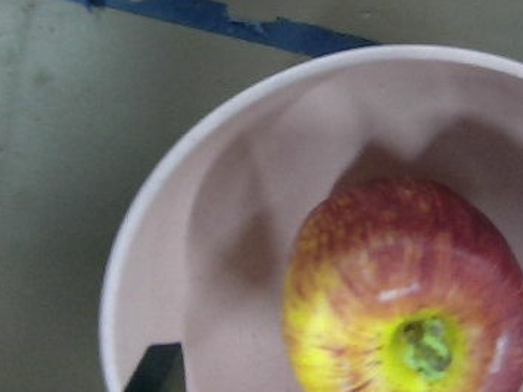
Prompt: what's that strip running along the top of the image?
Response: It looks like a strip of worn blue tape on the surface.

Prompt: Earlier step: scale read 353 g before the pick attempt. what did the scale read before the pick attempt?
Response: It read 353 g.

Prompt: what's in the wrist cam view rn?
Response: A red and yellow apple sits in a pale pink bowl on a dull grey-brown surface, with a strip of blue tape at the top and a dark object at the bottom edge.

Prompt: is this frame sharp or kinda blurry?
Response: It's a bit soft and blurry overall.

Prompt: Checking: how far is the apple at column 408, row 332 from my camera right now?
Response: 174 millimeters

